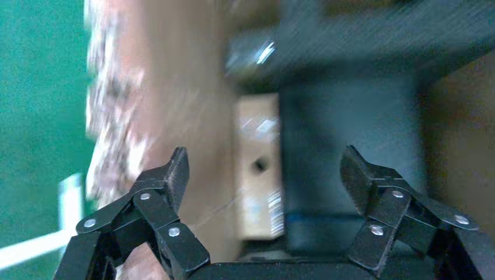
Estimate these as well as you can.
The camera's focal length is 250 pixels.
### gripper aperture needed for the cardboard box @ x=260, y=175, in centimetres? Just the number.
5.3

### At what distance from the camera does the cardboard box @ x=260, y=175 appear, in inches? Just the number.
12.6

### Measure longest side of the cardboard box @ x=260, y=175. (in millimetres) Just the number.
182

